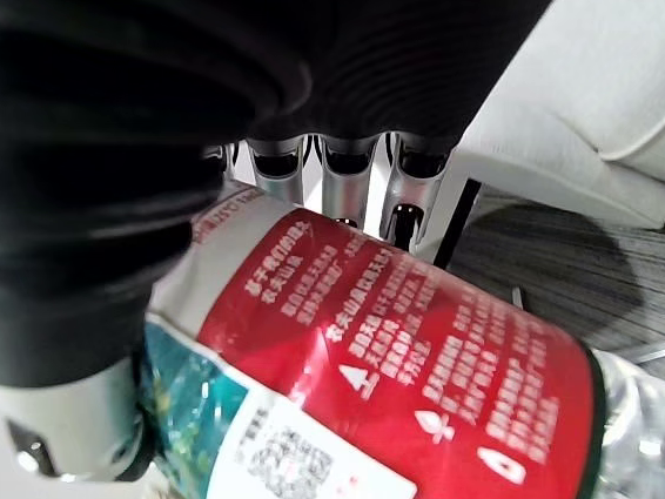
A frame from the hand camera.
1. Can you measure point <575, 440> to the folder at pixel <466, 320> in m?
I don't see any folder in this image.
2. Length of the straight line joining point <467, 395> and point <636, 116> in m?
0.447 meters
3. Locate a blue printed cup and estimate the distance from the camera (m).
I don't see a blue printed cup.
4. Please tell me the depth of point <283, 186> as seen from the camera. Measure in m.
Roughly 0.143 meters from the viewpoint.
